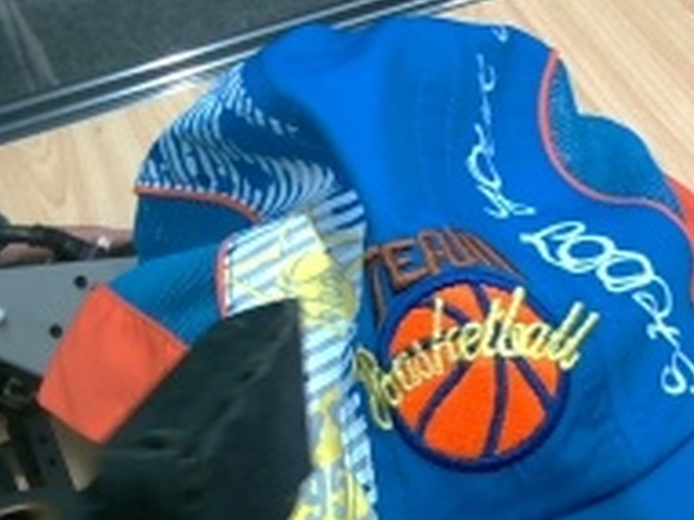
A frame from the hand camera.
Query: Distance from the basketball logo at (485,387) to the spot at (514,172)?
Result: Approx. 0.07 metres
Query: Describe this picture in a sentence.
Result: A crumpled piece of bright blue fabric with orange trim, white lettering and an embroidered basketball design lies on a light wood-look surface, with dark and grey machine parts at the left.
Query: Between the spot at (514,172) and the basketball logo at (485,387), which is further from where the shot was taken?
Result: The spot at (514,172)
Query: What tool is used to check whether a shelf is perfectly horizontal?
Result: A spirit level
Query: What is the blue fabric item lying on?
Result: It is lying on a light wood-look surface.
